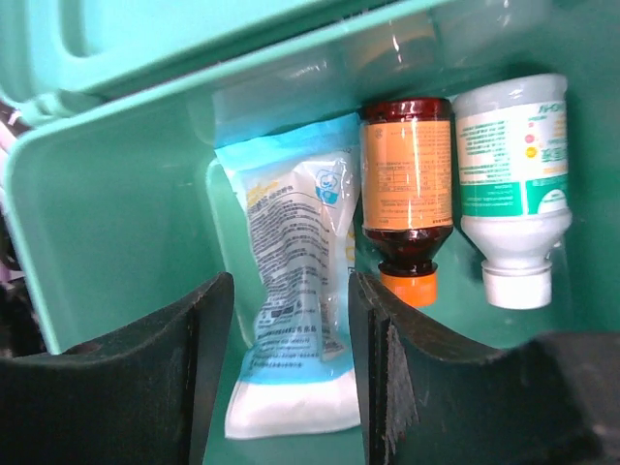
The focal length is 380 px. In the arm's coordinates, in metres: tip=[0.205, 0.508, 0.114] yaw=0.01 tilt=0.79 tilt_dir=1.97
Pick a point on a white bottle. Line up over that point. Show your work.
White bottle: at (511, 121)
Going straight down, the gripper lands at: (327, 254)
Gap right in the image ≈ 0.080 m
Gap up in the image ≈ 0.062 m
Image right, in the arm's axes = (cos(yaw), sin(yaw)) = (cos(0.01), sin(0.01)) = (1.000, 0.010)
Image up, in the arm's axes = (-sin(yaw), cos(yaw)) = (-0.010, 1.000)
Move = gap right × image right + gap up × image up = 0.080 × (1.000, 0.010) + 0.062 × (-0.010, 1.000) = (0.079, 0.063) m
Goal = tip + move = (0.205, 0.508) + (0.079, 0.063) = (0.284, 0.571) m
Length of the move = √(0.079² + 0.063²) = 0.101 m
Lined up before the move (within 0.02 m)? 0.101 ≥ 0.02, so no
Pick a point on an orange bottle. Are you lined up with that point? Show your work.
Orange bottle: at (405, 133)
Going straight down, the gripper lands at: (327, 254)
Gap right in the image ≈ 0.038 m
Gap up in the image ≈ 0.059 m
Image right, in the arm's axes = (cos(yaw), sin(yaw)) = (cos(0.01), sin(0.01)) = (1.000, 0.010)
Image up, in the arm's axes = (-sin(yaw), cos(yaw)) = (-0.010, 1.000)
Move = gap right × image right + gap up × image up = 0.038 × (1.000, 0.010) + 0.059 × (-0.010, 1.000) = (0.037, 0.059) m
Goal = tip + move = (0.205, 0.508) + (0.037, 0.059) = (0.242, 0.567) m
Length of the move = √(0.037² + 0.059²) = 0.070 m
Lined up (within 0.02 m)? 0.070 ≥ 0.02, so no
